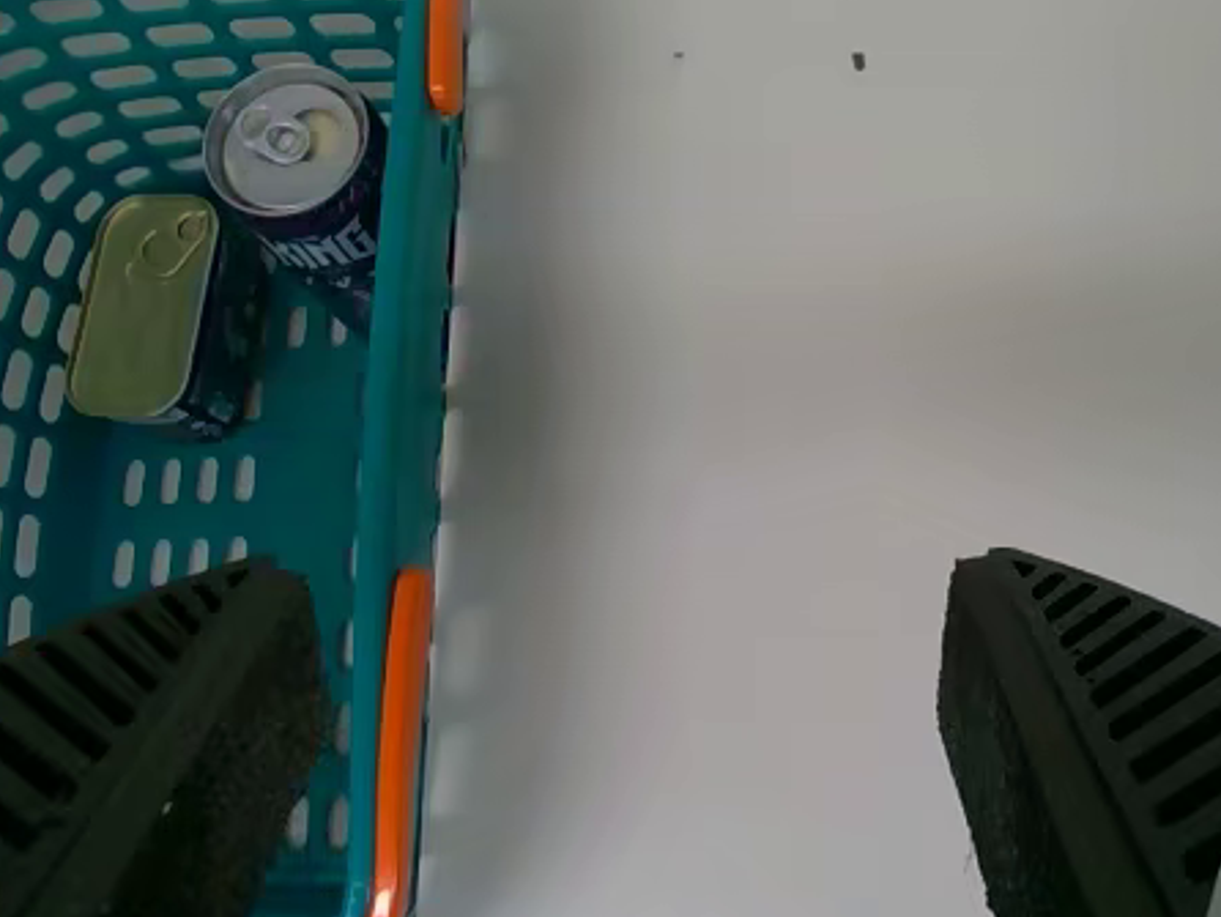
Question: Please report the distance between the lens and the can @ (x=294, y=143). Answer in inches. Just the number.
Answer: 13.2

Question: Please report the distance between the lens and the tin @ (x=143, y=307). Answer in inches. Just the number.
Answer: 17.5

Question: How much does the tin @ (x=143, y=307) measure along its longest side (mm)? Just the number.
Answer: 102

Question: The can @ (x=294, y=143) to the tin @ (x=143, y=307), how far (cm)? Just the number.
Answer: 15.6

